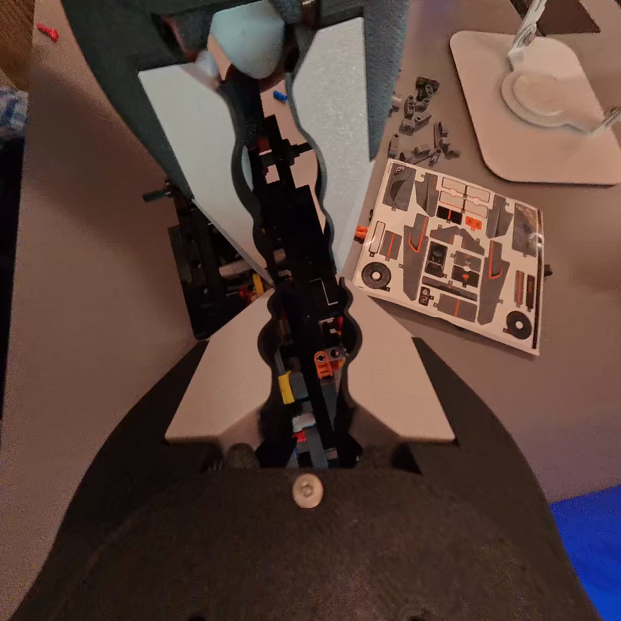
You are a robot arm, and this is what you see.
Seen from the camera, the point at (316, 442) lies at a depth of 5.7 inches.
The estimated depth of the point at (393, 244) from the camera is 8.8 inches.
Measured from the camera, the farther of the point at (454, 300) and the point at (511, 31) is the point at (511, 31).
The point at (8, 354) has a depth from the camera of 7.0 inches.
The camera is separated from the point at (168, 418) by 2.6 inches.
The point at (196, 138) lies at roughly 3.7 inches from the camera.
